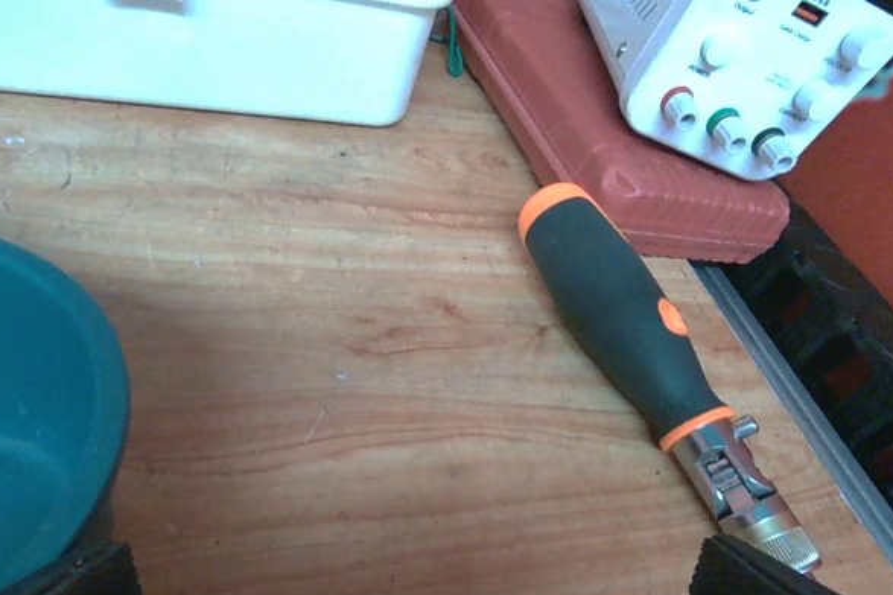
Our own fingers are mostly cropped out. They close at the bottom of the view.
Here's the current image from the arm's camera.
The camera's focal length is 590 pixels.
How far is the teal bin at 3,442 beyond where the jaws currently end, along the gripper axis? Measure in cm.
5.8

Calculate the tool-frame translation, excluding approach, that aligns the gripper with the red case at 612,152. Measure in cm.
right 8.7, up 3.7

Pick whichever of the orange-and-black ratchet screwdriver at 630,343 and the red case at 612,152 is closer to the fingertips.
orange-and-black ratchet screwdriver

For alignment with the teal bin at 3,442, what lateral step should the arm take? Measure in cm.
left 11.1

